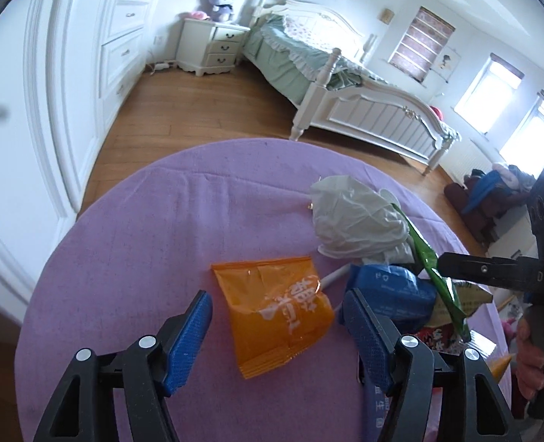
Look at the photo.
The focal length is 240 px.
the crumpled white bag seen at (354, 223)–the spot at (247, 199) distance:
9 centimeters
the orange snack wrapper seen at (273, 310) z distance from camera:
12 centimeters
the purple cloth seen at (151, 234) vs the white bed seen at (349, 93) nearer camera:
the purple cloth
